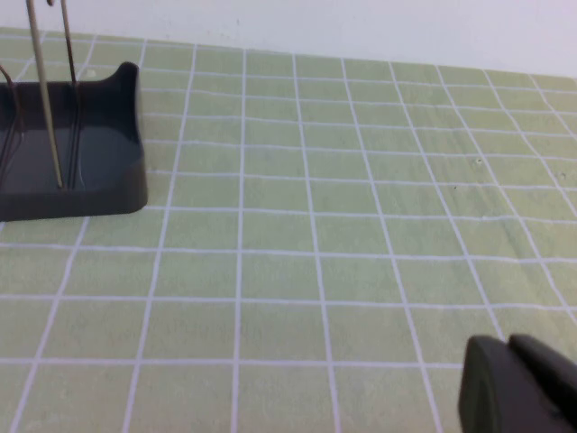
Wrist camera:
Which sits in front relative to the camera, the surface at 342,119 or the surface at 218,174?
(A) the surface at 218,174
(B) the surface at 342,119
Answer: A
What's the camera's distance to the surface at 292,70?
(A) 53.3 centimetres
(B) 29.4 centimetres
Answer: A
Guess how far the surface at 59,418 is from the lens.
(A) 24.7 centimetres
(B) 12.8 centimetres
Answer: A
